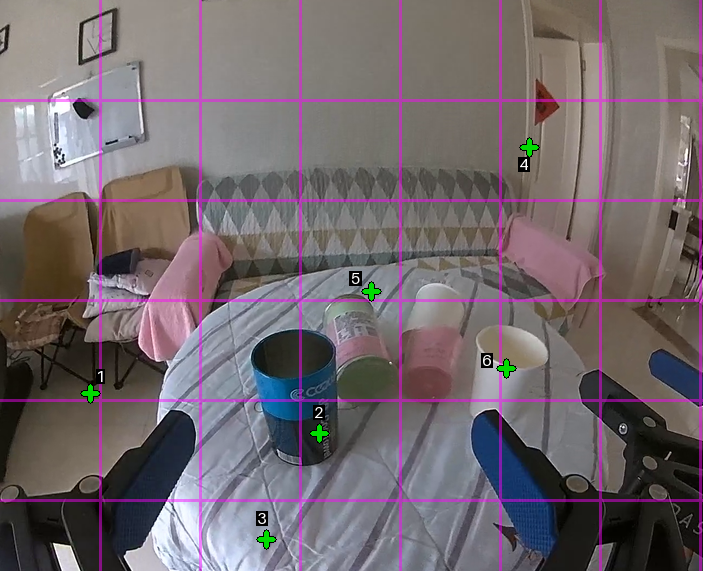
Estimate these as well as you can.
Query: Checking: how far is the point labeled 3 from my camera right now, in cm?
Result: 19.6
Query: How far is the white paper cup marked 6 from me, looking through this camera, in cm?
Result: 25.8
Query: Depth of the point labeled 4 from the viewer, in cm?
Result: 174.5
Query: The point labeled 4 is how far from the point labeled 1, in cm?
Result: 279.0
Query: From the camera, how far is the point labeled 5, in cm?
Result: 55.7
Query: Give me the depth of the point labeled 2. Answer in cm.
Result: 24.9
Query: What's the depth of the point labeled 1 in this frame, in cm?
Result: 119.1
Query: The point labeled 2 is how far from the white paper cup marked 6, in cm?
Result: 16.7
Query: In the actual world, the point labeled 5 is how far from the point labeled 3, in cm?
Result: 41.7
